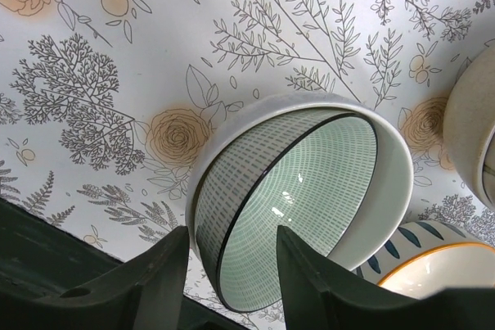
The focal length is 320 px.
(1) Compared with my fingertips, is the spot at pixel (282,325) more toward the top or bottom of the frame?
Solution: bottom
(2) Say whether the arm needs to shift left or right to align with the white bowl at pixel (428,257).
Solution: right
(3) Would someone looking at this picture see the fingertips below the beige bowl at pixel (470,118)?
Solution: yes
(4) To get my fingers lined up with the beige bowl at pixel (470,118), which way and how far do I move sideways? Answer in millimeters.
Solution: right: 127 mm
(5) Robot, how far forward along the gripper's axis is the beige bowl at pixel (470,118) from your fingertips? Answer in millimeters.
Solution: 58 mm
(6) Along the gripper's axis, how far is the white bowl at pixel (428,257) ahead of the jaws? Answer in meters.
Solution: 0.027 m
